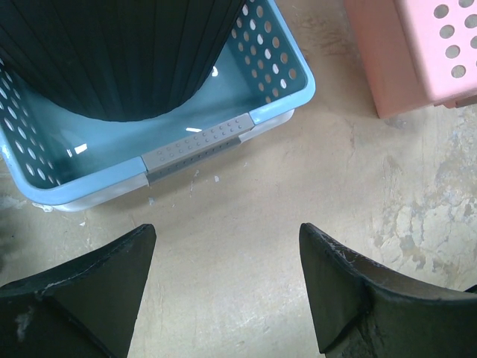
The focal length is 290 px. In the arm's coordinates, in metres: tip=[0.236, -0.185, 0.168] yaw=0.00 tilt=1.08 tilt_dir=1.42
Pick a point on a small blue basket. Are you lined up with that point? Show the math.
Small blue basket: pixel (71, 162)
Spot straight below the gripper: (189, 239)
Gap right in the image ~ -0.106 m
Gap up in the image ~ 0.061 m
Image right, in the arm's axes = (cos(yaw), sin(yaw)) = (cos(0.00), sin(0.00)) = (1.000, 0.000)
Image up, in the arm's axes = (-sin(yaw), cos(yaw)) = (0.000, 1.000)
Move = gap right * image right + gap up * image up = -0.106 * (1.000, 0.000) + 0.061 * (0.000, 1.000) = (-0.106, 0.061) m
Goal = tip + move = (0.236, -0.185) + (-0.106, 0.061) = (0.130, -0.124) m
Distance to move = sqrt((-0.106)**2 + 0.061**2) = 0.122 m
Lined up (within 0.02 m)? 0.122 >= 0.02, so no
